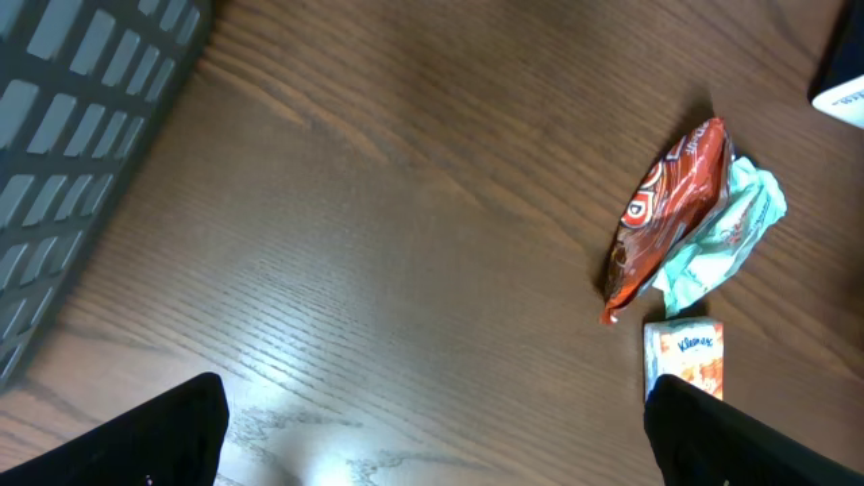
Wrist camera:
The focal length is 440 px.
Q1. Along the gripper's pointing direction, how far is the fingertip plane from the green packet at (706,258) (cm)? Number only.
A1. 20

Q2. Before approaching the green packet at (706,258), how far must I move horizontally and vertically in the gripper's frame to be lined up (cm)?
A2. right: 19 and down: 7

